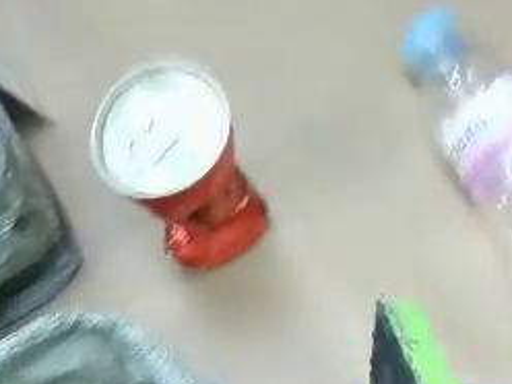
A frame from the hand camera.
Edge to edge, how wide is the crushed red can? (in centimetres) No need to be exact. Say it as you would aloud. Five centimetres.
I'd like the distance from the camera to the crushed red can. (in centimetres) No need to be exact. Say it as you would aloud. Twenty-seven centimetres.
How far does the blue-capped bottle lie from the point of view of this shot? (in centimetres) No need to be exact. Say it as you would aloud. Thirty-one centimetres.
